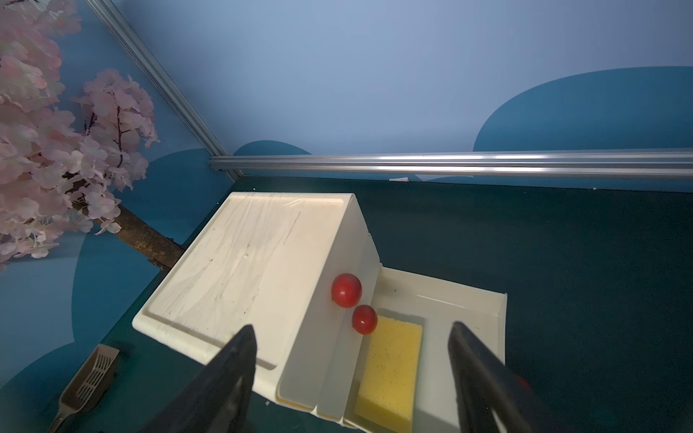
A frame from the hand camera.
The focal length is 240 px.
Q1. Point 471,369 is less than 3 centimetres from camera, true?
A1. nope

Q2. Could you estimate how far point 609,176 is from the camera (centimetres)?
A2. 37.3 centimetres

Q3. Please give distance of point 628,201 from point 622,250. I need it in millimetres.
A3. 95 millimetres

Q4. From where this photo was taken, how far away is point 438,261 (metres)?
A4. 0.436 metres

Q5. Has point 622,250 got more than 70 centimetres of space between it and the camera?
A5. nope

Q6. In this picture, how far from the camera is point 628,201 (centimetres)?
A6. 39.5 centimetres

